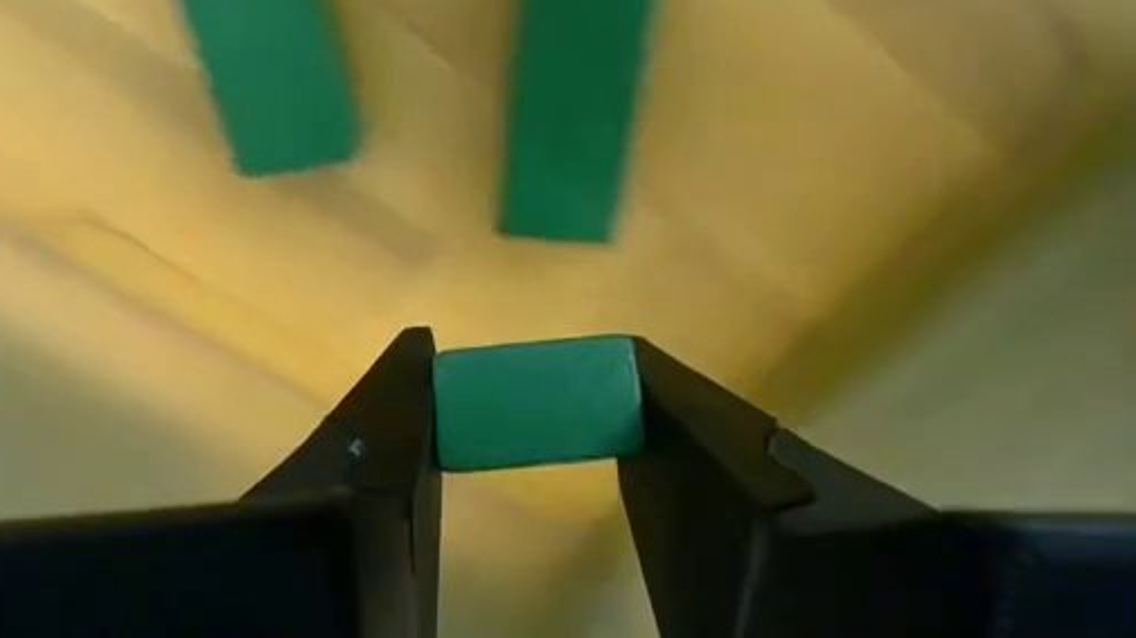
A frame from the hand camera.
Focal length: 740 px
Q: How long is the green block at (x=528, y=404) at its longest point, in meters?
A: 0.024 meters
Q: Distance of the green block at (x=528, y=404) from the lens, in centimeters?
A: 8.5 centimeters
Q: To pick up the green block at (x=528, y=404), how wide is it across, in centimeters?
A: 1.4 centimeters
